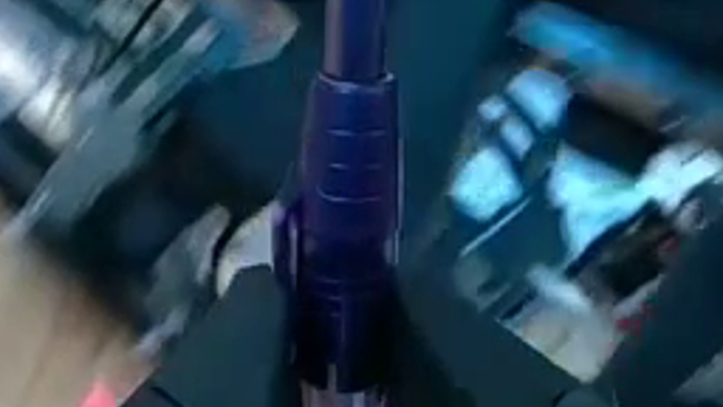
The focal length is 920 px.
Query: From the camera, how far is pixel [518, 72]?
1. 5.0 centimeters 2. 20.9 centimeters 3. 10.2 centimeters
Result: 2
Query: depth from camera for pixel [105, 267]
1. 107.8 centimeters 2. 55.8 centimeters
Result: 2
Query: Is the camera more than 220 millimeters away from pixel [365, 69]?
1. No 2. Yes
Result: 1
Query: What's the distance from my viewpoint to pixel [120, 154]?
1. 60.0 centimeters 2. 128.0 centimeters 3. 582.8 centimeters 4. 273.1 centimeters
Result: 1
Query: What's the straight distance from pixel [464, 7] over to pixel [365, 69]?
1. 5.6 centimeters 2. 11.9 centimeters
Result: 2
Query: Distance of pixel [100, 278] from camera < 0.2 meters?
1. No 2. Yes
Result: 1
